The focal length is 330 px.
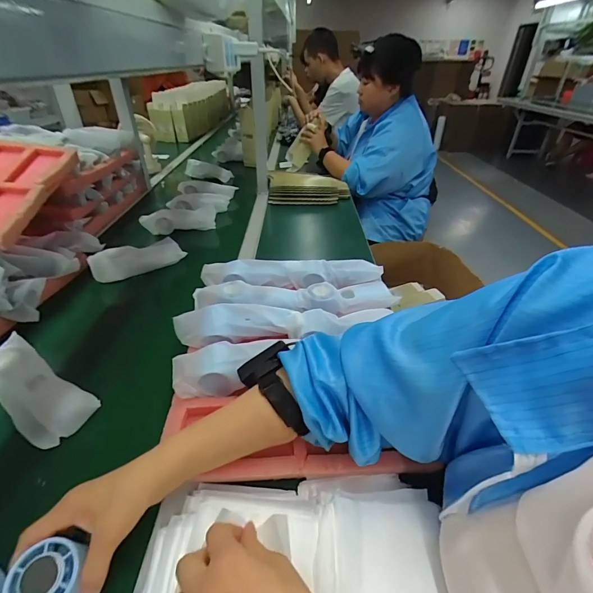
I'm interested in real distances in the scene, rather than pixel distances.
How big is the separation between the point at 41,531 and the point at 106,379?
2.072 ft

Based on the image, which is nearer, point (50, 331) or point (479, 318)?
point (479, 318)

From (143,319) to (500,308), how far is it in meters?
0.84

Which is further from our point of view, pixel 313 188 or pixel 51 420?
pixel 313 188

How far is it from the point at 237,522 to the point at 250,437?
0.07 metres

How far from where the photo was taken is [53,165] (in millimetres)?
740

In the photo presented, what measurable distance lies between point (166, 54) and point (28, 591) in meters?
0.74

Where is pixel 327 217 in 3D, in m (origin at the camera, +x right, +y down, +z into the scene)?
(0.102, -0.265, 1.114)

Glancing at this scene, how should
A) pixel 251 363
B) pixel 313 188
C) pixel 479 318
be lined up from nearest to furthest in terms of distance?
pixel 479 318
pixel 251 363
pixel 313 188

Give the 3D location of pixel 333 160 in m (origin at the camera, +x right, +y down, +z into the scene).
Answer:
(0.153, -0.560, 1.374)

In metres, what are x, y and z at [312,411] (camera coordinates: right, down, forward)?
(0.016, 0.116, 0.337)

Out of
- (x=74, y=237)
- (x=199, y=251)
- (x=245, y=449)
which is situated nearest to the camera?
(x=245, y=449)

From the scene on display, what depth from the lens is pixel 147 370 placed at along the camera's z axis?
94.5 cm

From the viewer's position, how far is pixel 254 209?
1235 mm

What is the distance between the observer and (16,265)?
637 mm

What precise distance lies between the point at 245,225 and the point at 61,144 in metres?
0.58

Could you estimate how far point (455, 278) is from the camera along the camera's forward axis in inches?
50.67

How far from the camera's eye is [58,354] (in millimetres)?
758

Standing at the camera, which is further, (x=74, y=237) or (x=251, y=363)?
(x=74, y=237)

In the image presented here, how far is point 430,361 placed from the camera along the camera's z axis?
0.910 feet

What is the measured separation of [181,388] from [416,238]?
4.195 ft

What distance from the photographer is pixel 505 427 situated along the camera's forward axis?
20.5 centimetres

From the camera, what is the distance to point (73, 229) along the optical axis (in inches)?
33.28
